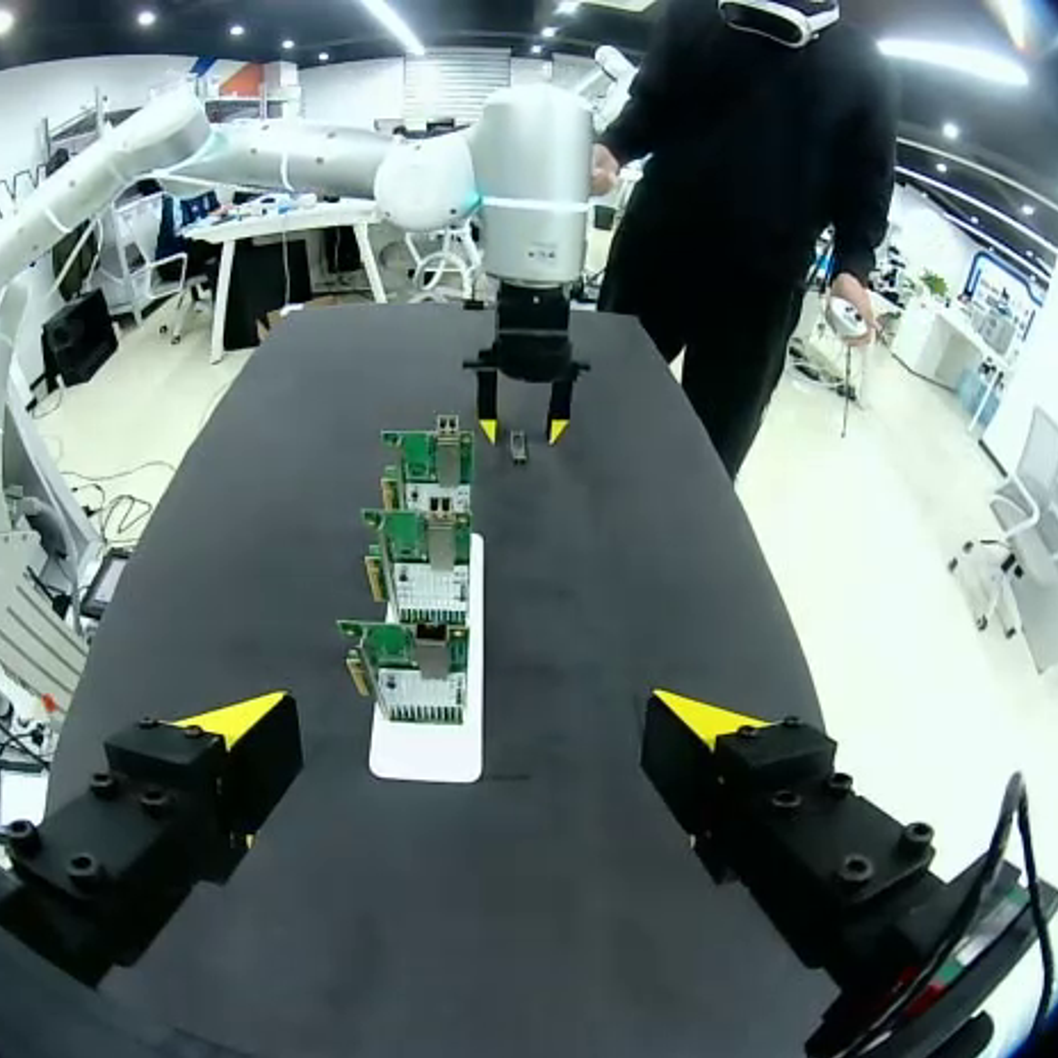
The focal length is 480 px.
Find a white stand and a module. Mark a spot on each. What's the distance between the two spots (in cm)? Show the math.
White stand: at (411, 751), depth ≈ 31.6 cm
Module: at (411, 666), depth ≈ 24.7 cm
Gap across the image ≈ 8.5 cm
Depth gap = 31.6 − 24.7 = 6.9 cm
Straight-line distance = √(gap across the image² + depth gap²) = √(8.5² + 6.9²) = 10.9 cm
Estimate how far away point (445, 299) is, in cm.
249.8
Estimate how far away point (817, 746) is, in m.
0.069
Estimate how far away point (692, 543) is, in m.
0.455
